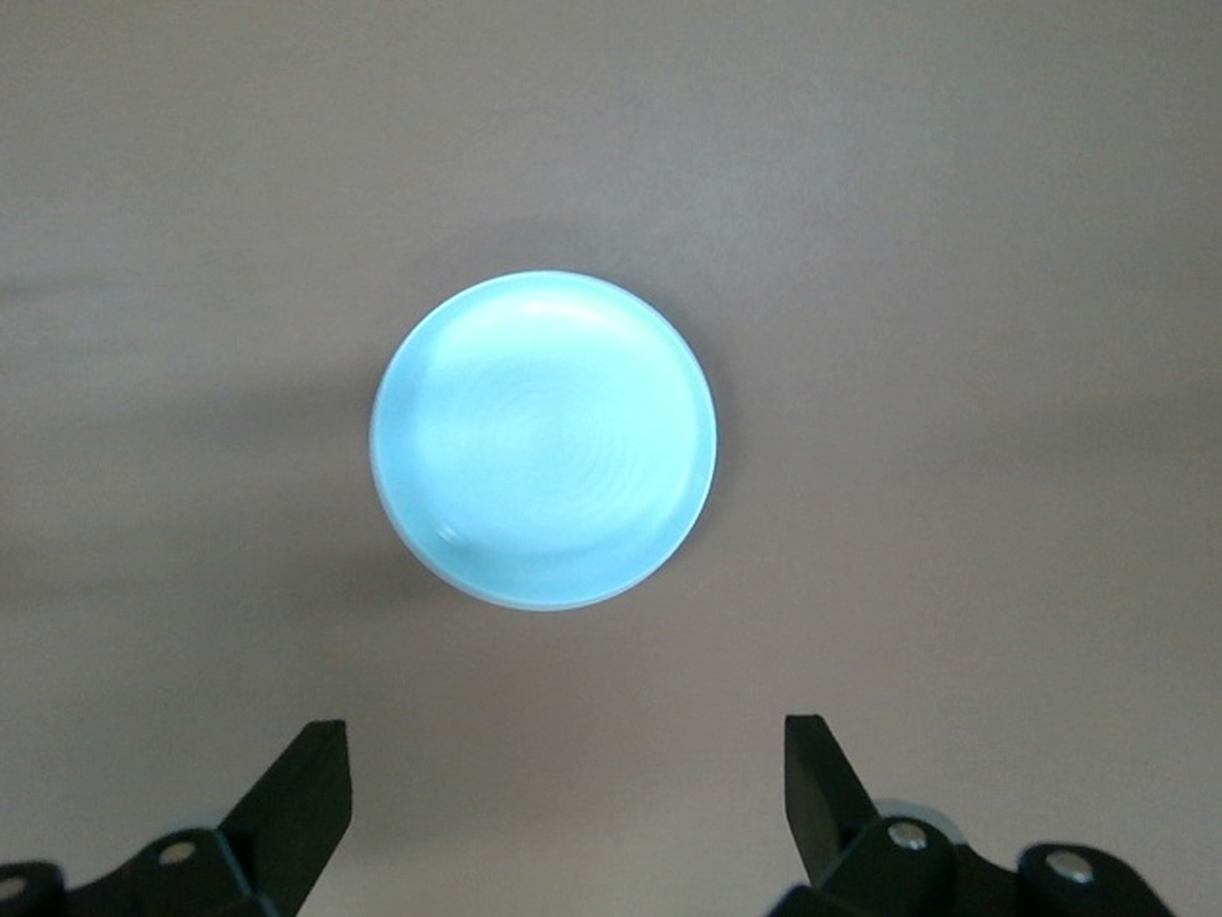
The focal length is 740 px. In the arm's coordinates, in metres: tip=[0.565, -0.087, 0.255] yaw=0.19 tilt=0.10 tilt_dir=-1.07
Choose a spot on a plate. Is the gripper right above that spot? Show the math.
Plate: at (547, 442)
Spot straight below the gripper: (577, 468)
Gap right in the picture ~ -0.016 m
Gap up in the picture ~ 0.015 m
Picture right, in the arm's axes = (cos(yaw), sin(yaw)) = (cos(0.19), sin(0.19)) = (0.982, 0.189)
Picture up, in the arm's axes = (-sin(yaw), cos(yaw)) = (-0.189, 0.982)
Move = gap right * picture right + gap up * picture up = -0.016 * (0.982, 0.189) + 0.015 * (-0.189, 0.982) = (-0.019, 0.012) m
New position = tip + move = (0.565, -0.087) + (-0.019, 0.012) = (0.546, -0.075) m
Distance to move = sqrt((-0.019)**2 + 0.012**2) = 0.022 m
Lined up (within 0.02 m)? 0.022 >= 0.02, so no
